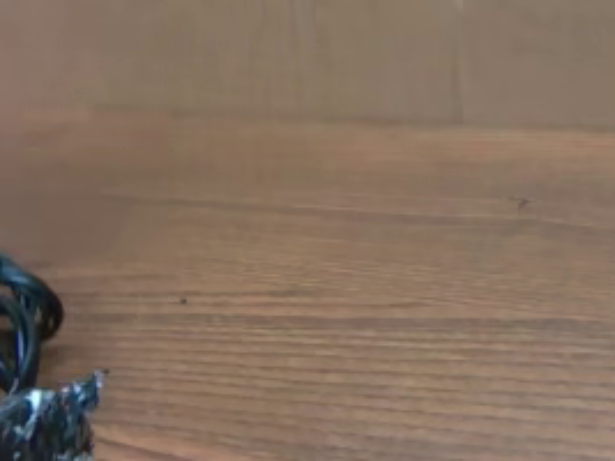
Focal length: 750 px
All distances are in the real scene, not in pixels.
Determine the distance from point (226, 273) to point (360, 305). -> Roughly 9.7 cm in a straight line.
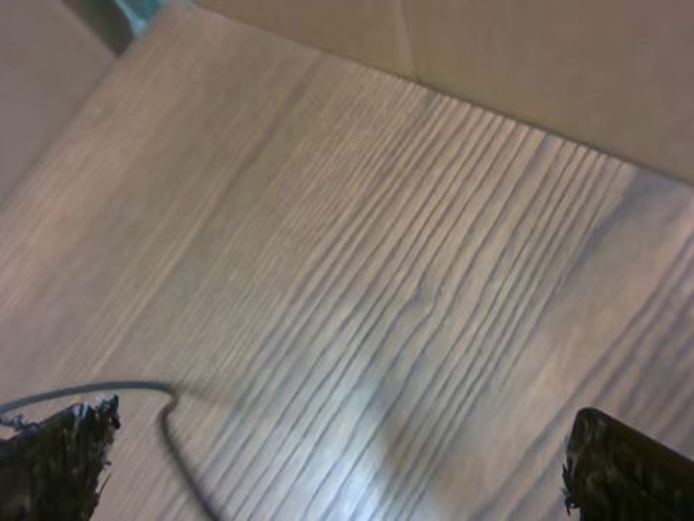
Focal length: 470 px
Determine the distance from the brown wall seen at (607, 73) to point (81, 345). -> Roughly 32.9 cm in a straight line.
